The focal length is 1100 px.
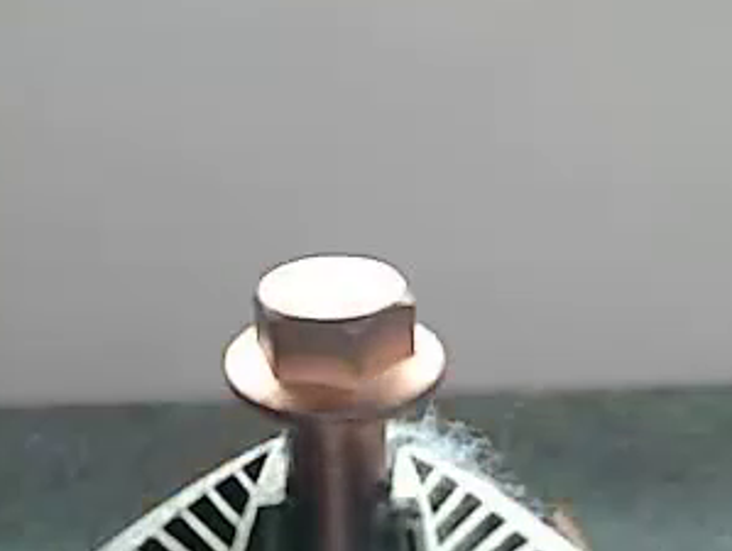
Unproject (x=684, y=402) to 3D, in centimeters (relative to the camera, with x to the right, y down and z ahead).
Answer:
(15.8, 6.3, 54.6)

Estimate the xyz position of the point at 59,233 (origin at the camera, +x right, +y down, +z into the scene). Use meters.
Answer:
(-0.133, -0.018, 0.481)

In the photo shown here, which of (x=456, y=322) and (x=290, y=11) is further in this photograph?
(x=456, y=322)

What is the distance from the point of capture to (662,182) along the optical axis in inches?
20.09

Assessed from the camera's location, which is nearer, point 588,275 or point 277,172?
point 277,172

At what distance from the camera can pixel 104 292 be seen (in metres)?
0.496

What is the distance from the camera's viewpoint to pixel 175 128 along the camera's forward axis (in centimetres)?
46.7

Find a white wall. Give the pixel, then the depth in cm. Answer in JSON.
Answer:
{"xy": [378, 84], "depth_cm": 47.1}

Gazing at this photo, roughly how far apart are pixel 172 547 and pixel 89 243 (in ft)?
1.284

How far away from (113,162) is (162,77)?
43 millimetres

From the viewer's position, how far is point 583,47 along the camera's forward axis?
0.476 m

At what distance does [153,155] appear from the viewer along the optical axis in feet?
1.545

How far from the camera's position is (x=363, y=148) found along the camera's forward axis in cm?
48.3

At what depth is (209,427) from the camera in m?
0.505

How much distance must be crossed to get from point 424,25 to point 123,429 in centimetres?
22.3

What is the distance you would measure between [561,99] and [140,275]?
0.663 feet

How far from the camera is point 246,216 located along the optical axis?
490 mm

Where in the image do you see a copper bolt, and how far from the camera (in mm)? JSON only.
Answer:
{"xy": [331, 522], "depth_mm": 117}

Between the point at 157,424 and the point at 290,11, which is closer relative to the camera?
the point at 290,11
